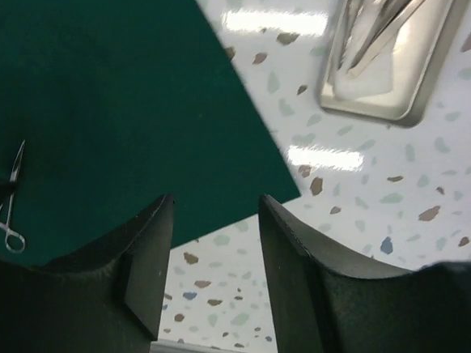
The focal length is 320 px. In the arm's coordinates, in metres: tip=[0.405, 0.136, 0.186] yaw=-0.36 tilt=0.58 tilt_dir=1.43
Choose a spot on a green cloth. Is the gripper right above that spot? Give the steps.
Green cloth: pixel (97, 63)
Where the gripper would land: (242, 128)
Error right in the picture ~ -0.143 m
Error up in the picture ~ 0.063 m
Picture right, in the arm's axes = (cos(yaw), sin(yaw)) = (cos(-0.36), sin(-0.36)) = (0.936, -0.352)
Picture up, in the arm's axes = (-sin(yaw), cos(yaw)) = (0.352, 0.936)
Move = error right * picture right + error up * picture up = -0.143 * (0.936, -0.352) + 0.063 * (0.352, 0.936) = (-0.112, 0.109) m
New position = tip + move = (0.405, 0.136) + (-0.112, 0.109) = (0.293, 0.245) m
Length of the move = sqrt((-0.112)**2 + 0.109**2) = 0.156 m
Lined up (within 0.02 m)? 0.156 >= 0.02, so no
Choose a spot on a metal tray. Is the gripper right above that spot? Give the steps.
Metal tray: pixel (426, 35)
Where the gripper would land: (242, 128)
Error right in the picture ~ 0.154 m
Error up in the picture ~ 0.086 m
Picture right, in the arm's axes = (cos(yaw), sin(yaw)) = (cos(-0.36), sin(-0.36)) = (0.936, -0.352)
Picture up, in the arm's axes = (-sin(yaw), cos(yaw)) = (0.352, 0.936)
Move = error right * picture right + error up * picture up = 0.154 * (0.936, -0.352) + 0.086 * (0.352, 0.936) = (0.174, 0.026) m
New position = tip + move = (0.405, 0.136) + (0.174, 0.026) = (0.579, 0.162) m
Length of the move = sqrt(0.174**2 + 0.026**2) = 0.176 m
Lined up (within 0.02 m)? 0.176 >= 0.02, so no
